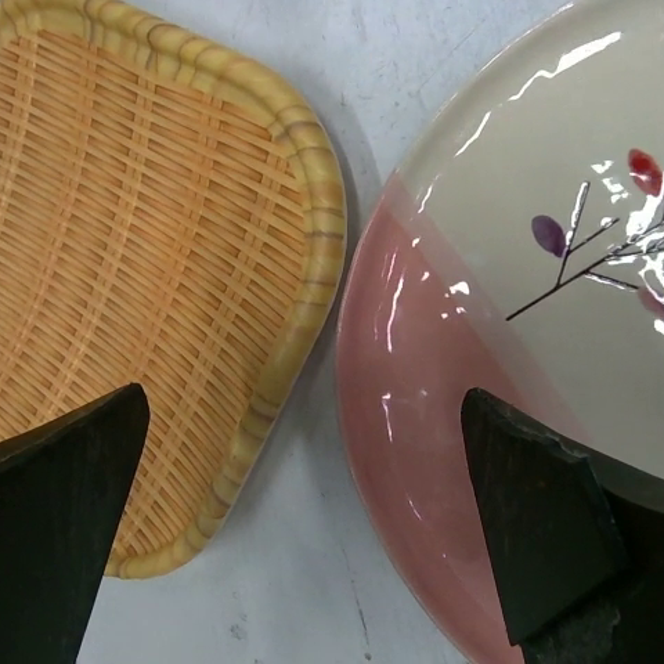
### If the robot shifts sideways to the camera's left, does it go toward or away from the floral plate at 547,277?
away from

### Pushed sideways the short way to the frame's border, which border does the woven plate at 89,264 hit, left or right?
left

